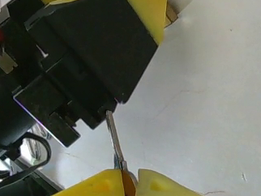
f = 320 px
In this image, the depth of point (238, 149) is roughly 7.1 in.
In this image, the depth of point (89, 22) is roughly 5.6 in.
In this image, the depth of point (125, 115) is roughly 10.4 in.
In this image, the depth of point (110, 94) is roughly 6.3 in.
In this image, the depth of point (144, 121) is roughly 9.6 in.
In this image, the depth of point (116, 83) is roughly 6.2 in.
